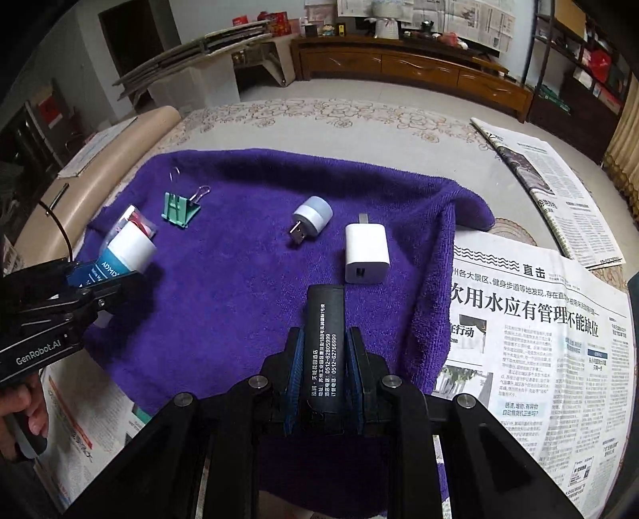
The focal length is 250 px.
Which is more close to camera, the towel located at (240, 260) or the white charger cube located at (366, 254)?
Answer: the white charger cube
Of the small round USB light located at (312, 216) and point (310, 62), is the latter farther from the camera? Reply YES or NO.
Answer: YES
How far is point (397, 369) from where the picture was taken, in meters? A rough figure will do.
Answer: 0.12 m
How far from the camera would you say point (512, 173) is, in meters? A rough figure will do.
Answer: 0.21 m
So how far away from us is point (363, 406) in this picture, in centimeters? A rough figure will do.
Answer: 7 cm
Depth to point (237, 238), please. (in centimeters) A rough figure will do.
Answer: 18 cm
